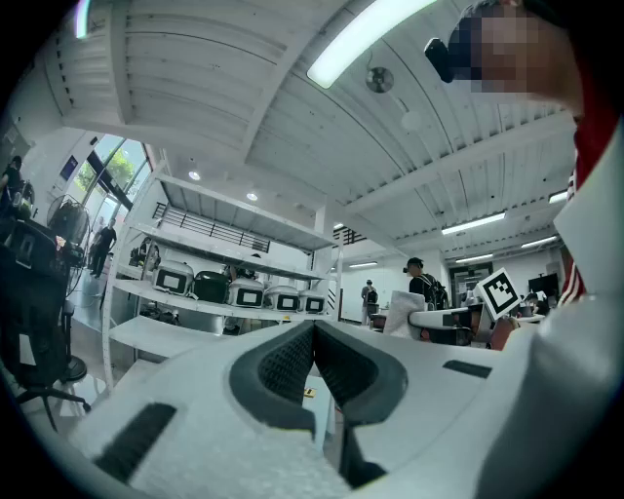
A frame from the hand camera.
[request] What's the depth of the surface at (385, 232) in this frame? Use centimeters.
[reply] 346.1 centimeters.
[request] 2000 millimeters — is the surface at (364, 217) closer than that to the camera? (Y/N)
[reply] N.
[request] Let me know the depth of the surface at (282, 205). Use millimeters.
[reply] 4684 millimeters.
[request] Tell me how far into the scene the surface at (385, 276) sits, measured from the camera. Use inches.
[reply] 180.9 inches.
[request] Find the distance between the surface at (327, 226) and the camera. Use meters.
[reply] 2.343 meters.
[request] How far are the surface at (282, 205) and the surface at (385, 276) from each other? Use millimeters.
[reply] 4192 millimeters.
